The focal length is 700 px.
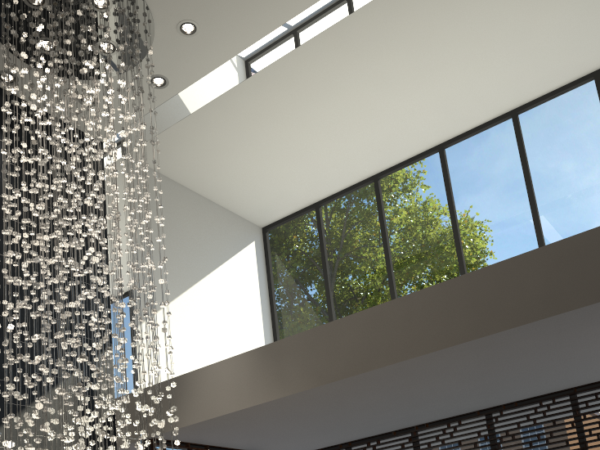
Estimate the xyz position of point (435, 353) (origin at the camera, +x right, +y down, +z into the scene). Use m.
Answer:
(0.99, 0.91, 5.09)

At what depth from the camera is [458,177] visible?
323 inches

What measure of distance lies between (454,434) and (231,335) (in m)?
2.87

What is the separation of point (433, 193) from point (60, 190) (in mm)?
4397

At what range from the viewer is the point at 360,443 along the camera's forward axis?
7729 mm

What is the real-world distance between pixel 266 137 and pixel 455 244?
2353 mm

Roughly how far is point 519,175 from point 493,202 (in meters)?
0.37

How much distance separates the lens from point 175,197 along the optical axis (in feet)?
27.8

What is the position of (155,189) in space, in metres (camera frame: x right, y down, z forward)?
(-1.09, -0.25, 5.60)

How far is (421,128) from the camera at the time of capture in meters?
8.21

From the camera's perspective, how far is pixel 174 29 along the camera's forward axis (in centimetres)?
663

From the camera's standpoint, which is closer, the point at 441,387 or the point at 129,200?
the point at 129,200

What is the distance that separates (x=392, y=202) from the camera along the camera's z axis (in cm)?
865

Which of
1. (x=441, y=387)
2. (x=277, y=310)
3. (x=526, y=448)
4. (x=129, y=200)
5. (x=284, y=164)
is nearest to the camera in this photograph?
(x=129, y=200)

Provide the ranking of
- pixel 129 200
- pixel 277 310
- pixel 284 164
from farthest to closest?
pixel 277 310 → pixel 284 164 → pixel 129 200

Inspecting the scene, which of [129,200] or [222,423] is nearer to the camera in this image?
[129,200]

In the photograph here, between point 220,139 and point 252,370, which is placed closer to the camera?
point 252,370

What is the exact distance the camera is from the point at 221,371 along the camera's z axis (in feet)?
20.5

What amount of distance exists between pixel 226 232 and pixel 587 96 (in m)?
4.31

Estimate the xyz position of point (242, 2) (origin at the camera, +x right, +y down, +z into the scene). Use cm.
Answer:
(-47, -176, 645)

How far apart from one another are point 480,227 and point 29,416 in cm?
516

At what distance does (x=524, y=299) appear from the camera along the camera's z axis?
480 cm

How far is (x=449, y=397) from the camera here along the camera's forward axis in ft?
20.8
